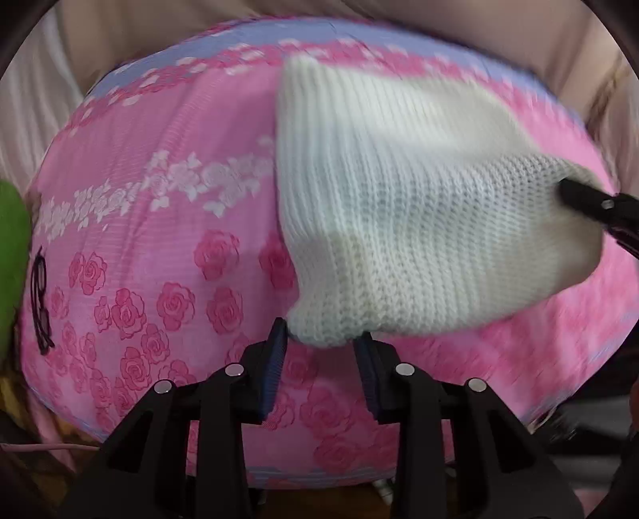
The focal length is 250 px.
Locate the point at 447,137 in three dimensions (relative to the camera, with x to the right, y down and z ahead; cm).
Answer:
(8.8, -8.5, 13.8)

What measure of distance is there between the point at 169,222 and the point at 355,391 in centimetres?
19.0

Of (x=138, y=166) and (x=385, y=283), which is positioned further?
(x=138, y=166)

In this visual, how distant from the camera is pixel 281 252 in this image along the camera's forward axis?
173 mm

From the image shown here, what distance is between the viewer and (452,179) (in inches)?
4.35

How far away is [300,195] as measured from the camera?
0.417 ft

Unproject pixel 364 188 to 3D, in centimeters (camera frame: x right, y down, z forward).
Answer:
(2.2, -3.5, 11.6)

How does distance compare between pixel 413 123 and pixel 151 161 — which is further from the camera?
pixel 151 161

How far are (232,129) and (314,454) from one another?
287mm

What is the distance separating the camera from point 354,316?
0.103 metres

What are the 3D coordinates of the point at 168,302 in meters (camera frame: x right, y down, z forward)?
(-0.111, 0.031, 0.156)

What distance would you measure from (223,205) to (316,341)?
0.439ft

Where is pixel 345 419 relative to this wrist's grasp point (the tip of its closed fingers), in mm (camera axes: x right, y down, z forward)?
(18, 69, 5)

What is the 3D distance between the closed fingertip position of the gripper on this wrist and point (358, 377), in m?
0.052

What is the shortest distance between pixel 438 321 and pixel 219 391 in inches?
3.96

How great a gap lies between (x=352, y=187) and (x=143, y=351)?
183 mm

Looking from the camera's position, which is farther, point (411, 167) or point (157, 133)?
point (157, 133)

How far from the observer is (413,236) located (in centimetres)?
11.7

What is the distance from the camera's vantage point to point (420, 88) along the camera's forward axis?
16.8 cm

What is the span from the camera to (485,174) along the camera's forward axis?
0.358 feet

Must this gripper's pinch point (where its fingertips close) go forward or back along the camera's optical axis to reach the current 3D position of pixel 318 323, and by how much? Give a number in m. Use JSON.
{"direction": "back", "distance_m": 0.022}

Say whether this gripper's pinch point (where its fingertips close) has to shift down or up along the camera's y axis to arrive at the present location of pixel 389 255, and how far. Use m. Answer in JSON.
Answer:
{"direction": "up", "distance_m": 0.037}

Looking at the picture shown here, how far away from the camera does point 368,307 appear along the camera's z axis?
4.07 inches

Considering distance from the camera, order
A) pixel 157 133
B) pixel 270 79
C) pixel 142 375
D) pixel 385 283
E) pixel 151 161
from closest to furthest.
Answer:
1. pixel 385 283
2. pixel 142 375
3. pixel 151 161
4. pixel 157 133
5. pixel 270 79

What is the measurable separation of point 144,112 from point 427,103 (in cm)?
34.9

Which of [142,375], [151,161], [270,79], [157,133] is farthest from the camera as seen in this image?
[270,79]

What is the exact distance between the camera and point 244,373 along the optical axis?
73 millimetres
